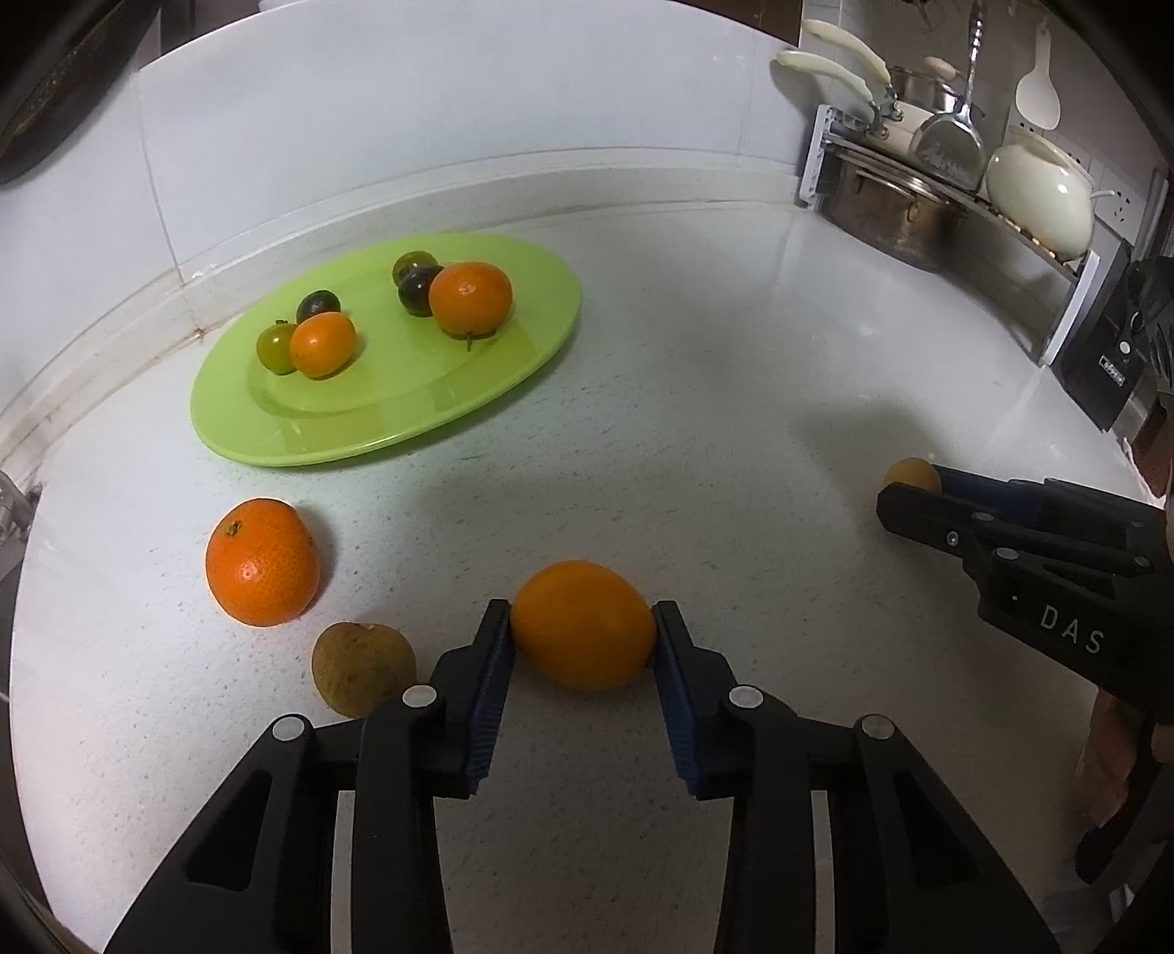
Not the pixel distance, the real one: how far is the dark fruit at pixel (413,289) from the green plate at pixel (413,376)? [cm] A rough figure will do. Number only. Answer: 6
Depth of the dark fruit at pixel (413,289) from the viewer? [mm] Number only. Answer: 206
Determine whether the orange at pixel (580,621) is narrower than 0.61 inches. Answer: No.
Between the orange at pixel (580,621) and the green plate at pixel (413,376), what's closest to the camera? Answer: orange
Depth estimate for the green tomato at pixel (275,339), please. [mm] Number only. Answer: 179
